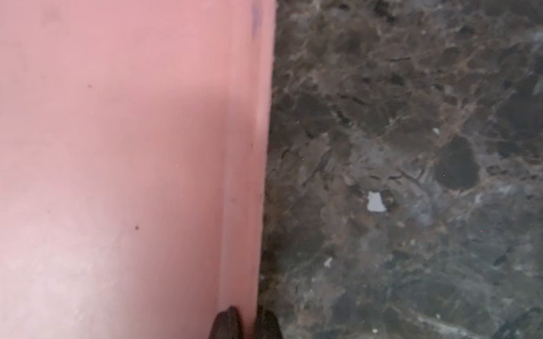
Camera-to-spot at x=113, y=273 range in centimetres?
9.7

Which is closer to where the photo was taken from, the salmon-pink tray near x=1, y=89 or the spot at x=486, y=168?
salmon-pink tray near x=1, y=89

